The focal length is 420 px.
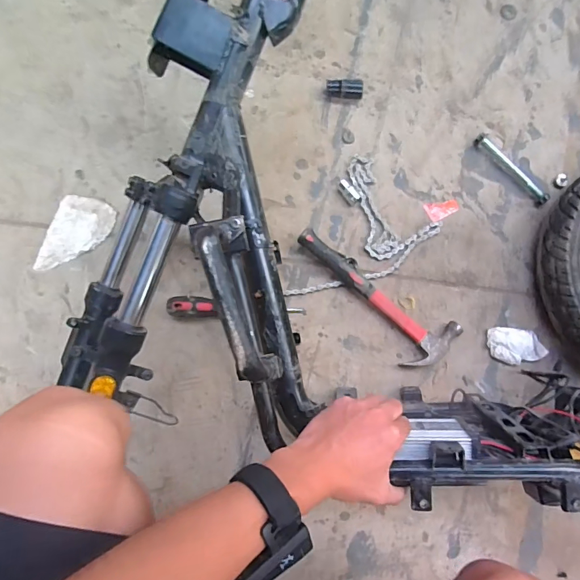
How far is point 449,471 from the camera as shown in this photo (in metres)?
0.38

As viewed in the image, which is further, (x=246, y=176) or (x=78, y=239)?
(x=78, y=239)

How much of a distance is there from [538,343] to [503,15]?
569 millimetres

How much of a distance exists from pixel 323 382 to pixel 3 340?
1.583ft

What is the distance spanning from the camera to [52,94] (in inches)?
28.14

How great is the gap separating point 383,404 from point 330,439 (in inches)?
2.54

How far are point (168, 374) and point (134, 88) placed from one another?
0.47m

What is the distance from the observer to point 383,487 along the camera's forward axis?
1.189 feet

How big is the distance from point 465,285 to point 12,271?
69.5cm

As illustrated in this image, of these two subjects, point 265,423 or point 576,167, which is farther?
point 576,167

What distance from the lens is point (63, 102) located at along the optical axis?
0.71 m

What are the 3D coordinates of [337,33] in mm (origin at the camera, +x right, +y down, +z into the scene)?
(82, -428, 725)

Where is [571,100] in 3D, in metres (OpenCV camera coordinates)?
(0.473, -0.315, 0.700)

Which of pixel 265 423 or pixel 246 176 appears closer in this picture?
pixel 265 423

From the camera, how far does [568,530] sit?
57.1cm

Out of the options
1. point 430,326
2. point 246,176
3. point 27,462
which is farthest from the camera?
point 430,326

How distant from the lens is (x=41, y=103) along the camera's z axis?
715 millimetres

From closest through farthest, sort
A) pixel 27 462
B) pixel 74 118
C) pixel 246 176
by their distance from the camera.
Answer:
pixel 27 462 → pixel 246 176 → pixel 74 118

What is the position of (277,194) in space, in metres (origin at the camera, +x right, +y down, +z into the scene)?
(-0.018, -0.147, 0.663)

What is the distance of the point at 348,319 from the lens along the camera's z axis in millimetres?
632

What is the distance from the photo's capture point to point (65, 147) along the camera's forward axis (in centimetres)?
70.0

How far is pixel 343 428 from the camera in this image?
1.198ft

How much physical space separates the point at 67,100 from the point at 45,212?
0.626ft
